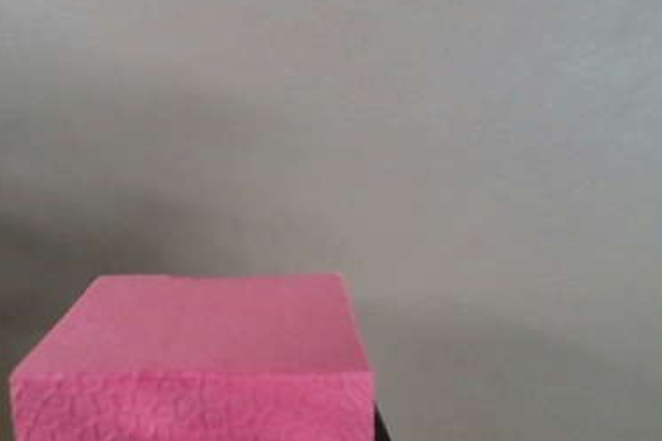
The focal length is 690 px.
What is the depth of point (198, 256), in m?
0.27
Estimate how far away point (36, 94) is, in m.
0.28
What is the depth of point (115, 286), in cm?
16.4
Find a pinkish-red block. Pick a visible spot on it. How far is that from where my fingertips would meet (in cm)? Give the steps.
Where the fingertips would meet: pixel (215, 412), depth ≈ 16.4 cm
Pinkish-red block: pixel (195, 411), depth ≈ 11.5 cm
Ahead = object depth − fingertip depth = 11.5 − 16.4 = -4.9 cm
Right of the fingertips ≈ 0.0 cm
Down from the fingertips ≈ -1.8 cm
Straight-line distance = √(ahead² + right² + down²) = √((-4.9)² + 0.0² + (-1.8)²) = 5.2 cm
